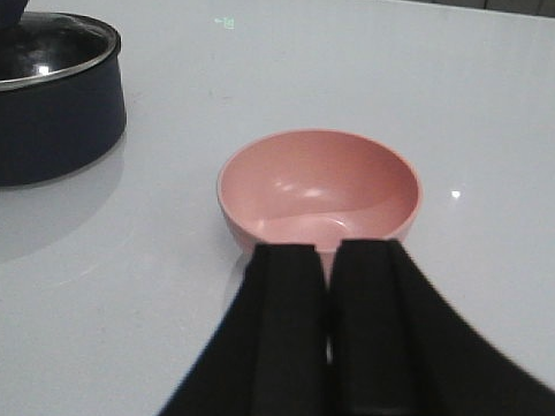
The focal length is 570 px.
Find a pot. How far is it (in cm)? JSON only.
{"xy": [37, 111], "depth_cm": 42.2}
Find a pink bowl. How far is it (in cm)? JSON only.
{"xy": [319, 188], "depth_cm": 44.1}
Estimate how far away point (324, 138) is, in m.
0.442
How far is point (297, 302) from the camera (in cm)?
9.0
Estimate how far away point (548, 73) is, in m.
0.689
